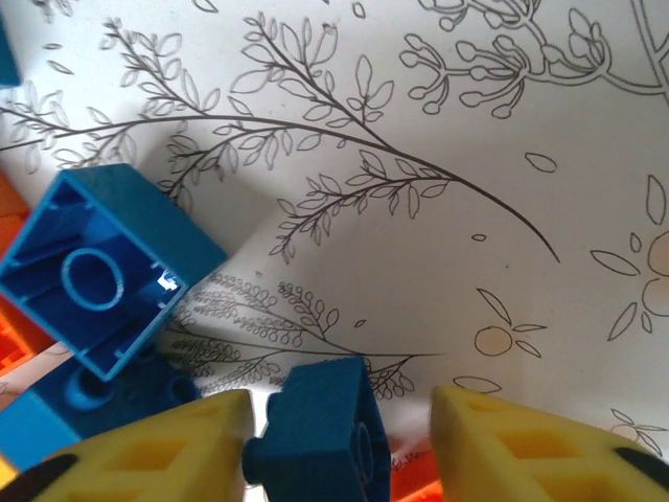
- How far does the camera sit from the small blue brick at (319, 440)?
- I'd say 7.9 cm.
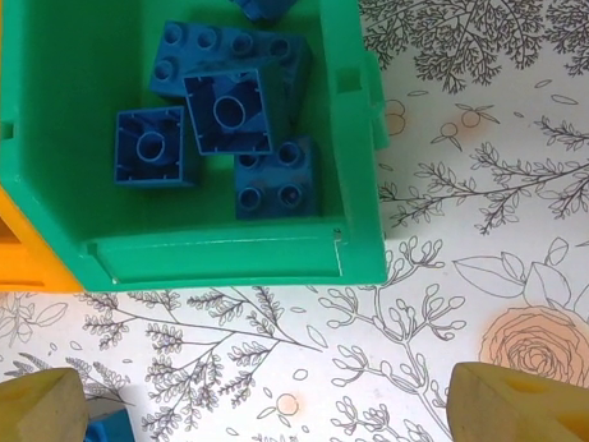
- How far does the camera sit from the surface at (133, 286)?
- I'd say 19.4 cm.
